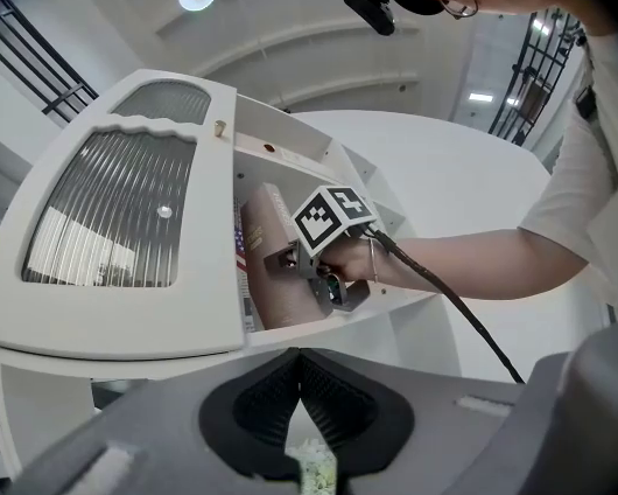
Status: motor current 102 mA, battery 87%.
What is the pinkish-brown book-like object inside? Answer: The white cabinet.
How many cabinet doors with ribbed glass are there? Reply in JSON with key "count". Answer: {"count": 1}
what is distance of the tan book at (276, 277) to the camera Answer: 30.6 cm
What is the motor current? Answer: The motor current is 102 mA.
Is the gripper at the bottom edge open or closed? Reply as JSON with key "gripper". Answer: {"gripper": "closed"}
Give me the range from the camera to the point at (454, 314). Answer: 53.8 cm
